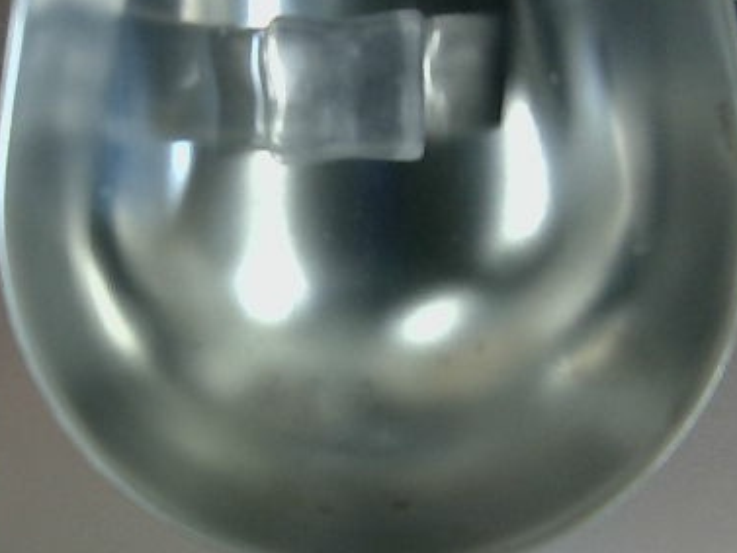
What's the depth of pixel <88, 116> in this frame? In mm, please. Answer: 129
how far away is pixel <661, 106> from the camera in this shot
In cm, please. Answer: 14.9
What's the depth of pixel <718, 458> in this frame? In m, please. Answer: 0.430
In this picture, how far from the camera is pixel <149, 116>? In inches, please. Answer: 5.3
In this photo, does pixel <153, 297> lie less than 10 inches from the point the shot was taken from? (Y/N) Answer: Y
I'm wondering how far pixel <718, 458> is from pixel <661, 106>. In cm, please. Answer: 32.2
